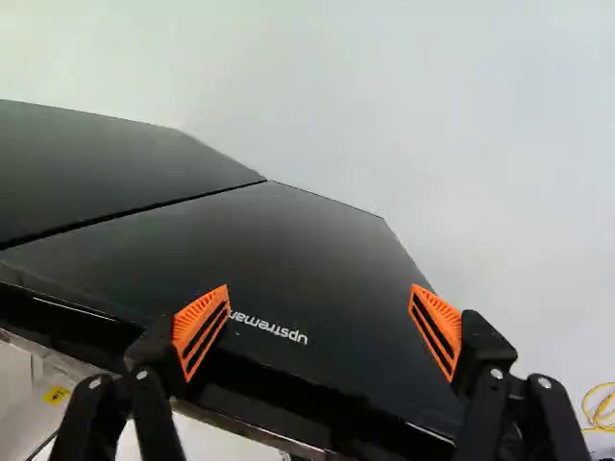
(1) Quick one: depth of the surface at (552, 404) (centimeters)?
Solution: 8.8 cm
(2) Depth estimate for the surface at (119, 132), please. (Unit: centimeters)
Solution: 54.5 cm
(3) When you look at this picture and think about how far things are from the camera, which would you say is nearer, the surface at (494, 273) or the surface at (536, 90)?
Solution: the surface at (536, 90)
(4) How far is the surface at (119, 132) to the surface at (361, 100) (centimeters)?
Solution: 70.1 cm
(5) Estimate depth: the surface at (295, 161). (Unit: centimeters)
Solution: 86.2 cm
